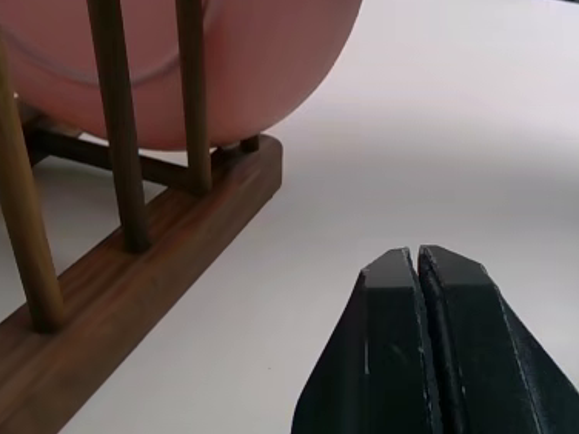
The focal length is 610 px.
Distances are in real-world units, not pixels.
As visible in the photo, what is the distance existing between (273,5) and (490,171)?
0.146 meters

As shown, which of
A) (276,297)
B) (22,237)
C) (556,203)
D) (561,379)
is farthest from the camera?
(556,203)

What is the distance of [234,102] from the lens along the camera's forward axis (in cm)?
20.9

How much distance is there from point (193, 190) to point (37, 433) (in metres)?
0.094

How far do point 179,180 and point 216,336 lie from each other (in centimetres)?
6.3

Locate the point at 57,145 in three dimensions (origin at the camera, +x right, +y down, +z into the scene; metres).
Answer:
(-0.092, -0.029, 0.255)

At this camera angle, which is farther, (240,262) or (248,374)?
(240,262)

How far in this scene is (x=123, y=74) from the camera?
0.160 meters

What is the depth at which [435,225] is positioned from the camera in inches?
9.50

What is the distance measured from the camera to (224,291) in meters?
0.204

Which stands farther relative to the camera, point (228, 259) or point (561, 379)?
point (228, 259)

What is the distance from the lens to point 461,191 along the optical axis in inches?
10.39

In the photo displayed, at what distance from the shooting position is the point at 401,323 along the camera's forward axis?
2.81 inches

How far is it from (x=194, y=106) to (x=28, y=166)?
0.229 feet

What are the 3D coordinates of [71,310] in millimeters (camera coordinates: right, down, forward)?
(-57, 25, 169)

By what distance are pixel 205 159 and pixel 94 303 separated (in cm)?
6.3

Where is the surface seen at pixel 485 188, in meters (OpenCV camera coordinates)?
(0.088, -0.013, 0.268)

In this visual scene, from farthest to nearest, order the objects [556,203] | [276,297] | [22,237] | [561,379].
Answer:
1. [556,203]
2. [276,297]
3. [22,237]
4. [561,379]

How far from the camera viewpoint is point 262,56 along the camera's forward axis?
194 mm

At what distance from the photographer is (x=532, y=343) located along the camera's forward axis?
70mm

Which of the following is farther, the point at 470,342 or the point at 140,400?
the point at 140,400

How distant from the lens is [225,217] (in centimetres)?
21.9

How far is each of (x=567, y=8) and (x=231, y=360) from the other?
50.9cm
